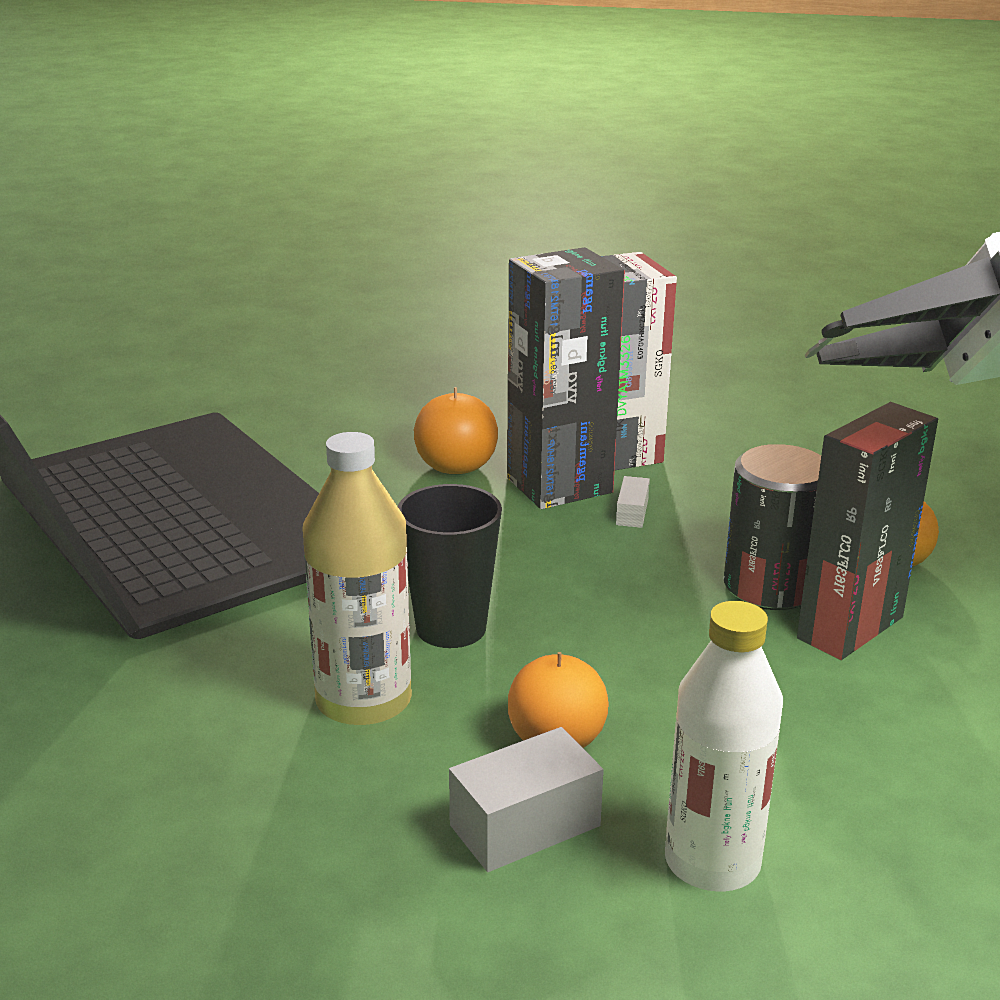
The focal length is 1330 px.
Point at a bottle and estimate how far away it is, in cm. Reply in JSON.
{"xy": [357, 590], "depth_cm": 85.0}
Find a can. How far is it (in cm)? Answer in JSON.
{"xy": [771, 525], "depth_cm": 99.1}
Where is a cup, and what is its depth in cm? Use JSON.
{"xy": [451, 561], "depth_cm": 93.6}
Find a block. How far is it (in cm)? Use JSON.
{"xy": [632, 501], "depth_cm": 113.7}
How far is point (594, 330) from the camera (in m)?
1.11
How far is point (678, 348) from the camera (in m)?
1.50
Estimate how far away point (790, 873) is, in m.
0.78
